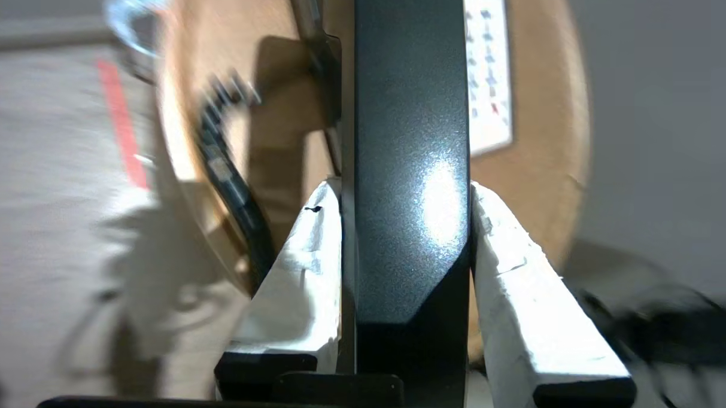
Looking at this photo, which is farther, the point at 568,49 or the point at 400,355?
the point at 568,49

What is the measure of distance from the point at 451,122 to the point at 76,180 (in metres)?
0.237

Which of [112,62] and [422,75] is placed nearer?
[422,75]

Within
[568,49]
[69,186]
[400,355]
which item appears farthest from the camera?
[568,49]

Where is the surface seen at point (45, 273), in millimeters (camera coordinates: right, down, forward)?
(-206, 45, 252)

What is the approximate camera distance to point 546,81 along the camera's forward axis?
1.338 feet

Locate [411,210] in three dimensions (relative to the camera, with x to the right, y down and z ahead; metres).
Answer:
(0.012, 0.002, 0.093)

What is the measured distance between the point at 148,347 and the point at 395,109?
10.05 inches

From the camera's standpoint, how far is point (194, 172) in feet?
0.734

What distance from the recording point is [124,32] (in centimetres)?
23.8

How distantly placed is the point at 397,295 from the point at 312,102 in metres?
0.206

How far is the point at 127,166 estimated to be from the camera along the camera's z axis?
9.74 inches

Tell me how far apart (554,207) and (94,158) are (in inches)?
16.07

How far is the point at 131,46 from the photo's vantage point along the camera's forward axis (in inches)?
9.45

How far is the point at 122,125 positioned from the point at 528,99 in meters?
0.356

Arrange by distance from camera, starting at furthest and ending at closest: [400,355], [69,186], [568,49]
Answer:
1. [568,49]
2. [69,186]
3. [400,355]

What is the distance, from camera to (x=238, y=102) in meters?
0.245

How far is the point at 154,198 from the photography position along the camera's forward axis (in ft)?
0.853

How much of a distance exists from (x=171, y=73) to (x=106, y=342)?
0.173m

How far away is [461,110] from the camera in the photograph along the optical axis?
0.097m

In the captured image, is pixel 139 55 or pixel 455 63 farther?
pixel 139 55

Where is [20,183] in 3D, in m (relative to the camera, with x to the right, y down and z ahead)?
(-0.199, -0.012, 0.228)

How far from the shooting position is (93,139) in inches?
9.29
